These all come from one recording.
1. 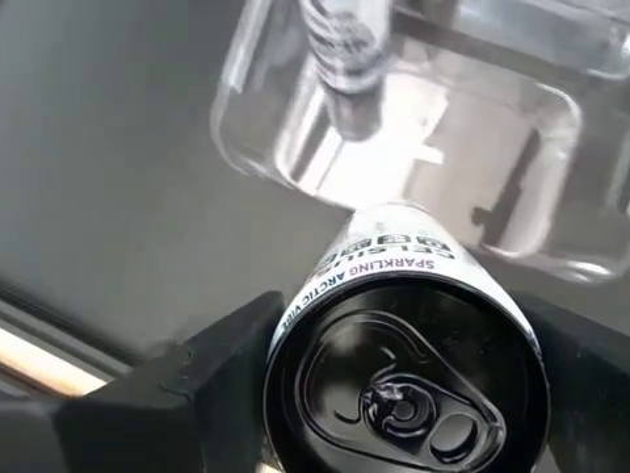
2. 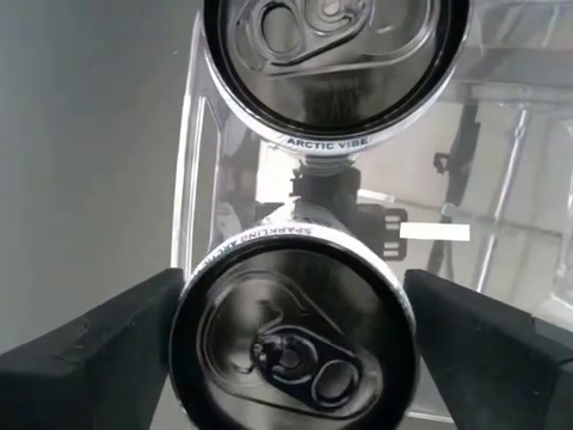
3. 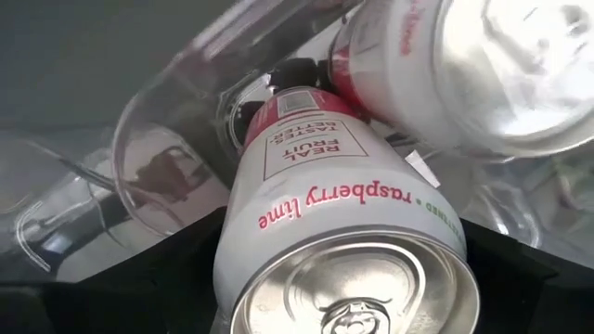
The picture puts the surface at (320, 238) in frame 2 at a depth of 9 centimetres.
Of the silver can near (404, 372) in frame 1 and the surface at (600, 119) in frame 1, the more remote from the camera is the surface at (600, 119) in frame 1.
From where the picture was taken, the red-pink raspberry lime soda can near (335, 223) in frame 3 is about 6 centimetres away.
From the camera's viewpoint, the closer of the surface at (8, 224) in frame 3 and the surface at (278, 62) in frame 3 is the surface at (278, 62) in frame 3.
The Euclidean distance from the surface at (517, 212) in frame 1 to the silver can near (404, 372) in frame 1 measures 30 centimetres.
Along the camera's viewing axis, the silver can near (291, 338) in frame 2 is 9 centimetres out.
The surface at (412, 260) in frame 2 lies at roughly 24 centimetres from the camera.
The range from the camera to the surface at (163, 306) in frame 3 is 6 centimetres.
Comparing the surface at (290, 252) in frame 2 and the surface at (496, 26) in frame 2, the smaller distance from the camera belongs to the surface at (290, 252) in frame 2.
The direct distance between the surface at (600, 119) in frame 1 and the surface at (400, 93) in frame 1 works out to 17 centimetres.
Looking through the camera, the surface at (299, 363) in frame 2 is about 9 centimetres away.
